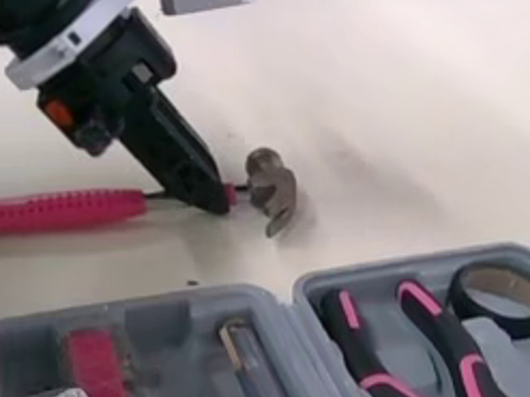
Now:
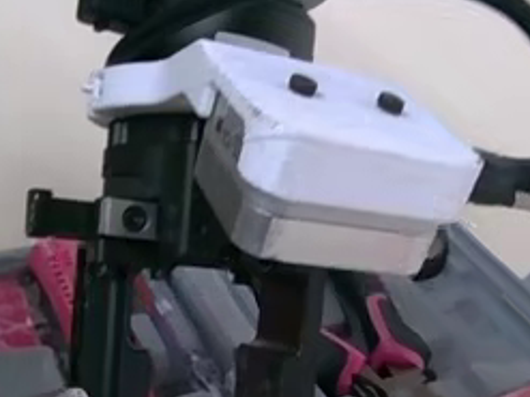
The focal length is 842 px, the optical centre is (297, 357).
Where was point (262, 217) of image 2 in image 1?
moved
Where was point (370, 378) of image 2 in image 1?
out of view
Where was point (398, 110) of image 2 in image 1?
moved
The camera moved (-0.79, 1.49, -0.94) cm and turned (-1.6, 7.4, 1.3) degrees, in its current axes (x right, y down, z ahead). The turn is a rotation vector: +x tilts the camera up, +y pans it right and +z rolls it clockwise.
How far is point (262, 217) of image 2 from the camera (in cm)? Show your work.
In image 1: it moved, so can't triangulate
Depth ≈ 15.1 cm
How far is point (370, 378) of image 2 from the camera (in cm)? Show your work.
In image 1: out of view, so can't triangulate
Depth ≈ 29.7 cm
